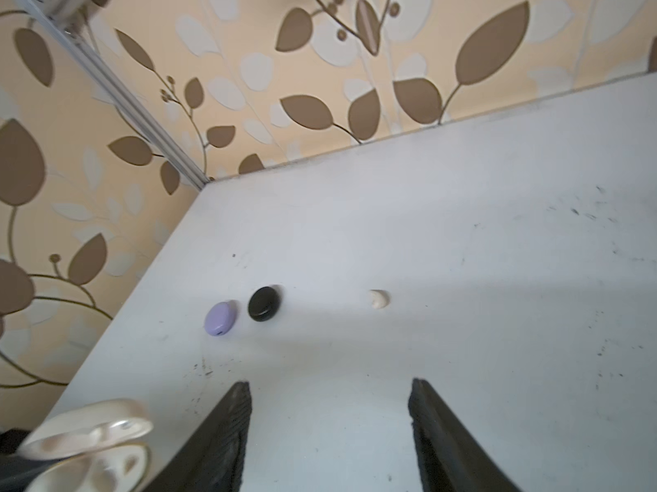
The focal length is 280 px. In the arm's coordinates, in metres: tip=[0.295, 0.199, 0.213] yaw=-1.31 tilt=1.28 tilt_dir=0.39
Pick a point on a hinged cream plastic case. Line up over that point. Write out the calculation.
Hinged cream plastic case: pixel (86, 434)
Spot straight below the gripper: (431, 474)
Error right in the picture ≈ -0.129 m
Error up in the picture ≈ 0.001 m
Picture right, in the arm's axes = (cos(yaw), sin(yaw)) = (cos(-1.31), sin(-1.31)) = (0.258, -0.966)
Picture up, in the arm's axes = (-sin(yaw), cos(yaw)) = (0.966, 0.258)
Move = error right × picture right + error up × picture up = -0.129 × (0.258, -0.966) + 0.001 × (0.966, 0.258) = (-0.032, 0.125) m
New position = tip + move = (0.295, 0.199) + (-0.032, 0.125) = (0.263, 0.324) m
Length of the move = √((-0.032)² + 0.125²) = 0.129 m
Lined up already (within 0.02 m)? 0.129 ≥ 0.02, so no
